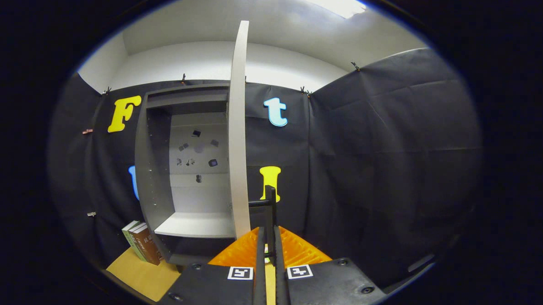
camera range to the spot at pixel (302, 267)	5.8 cm
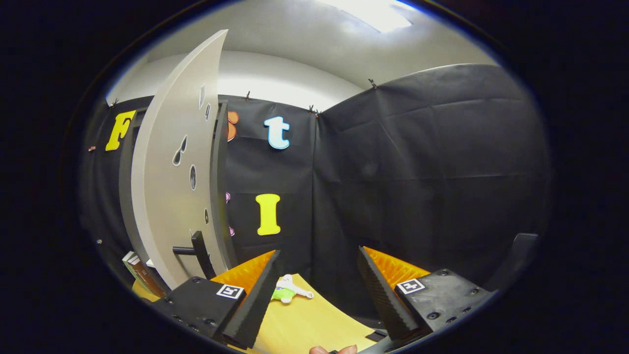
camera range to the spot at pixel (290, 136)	129.4 cm
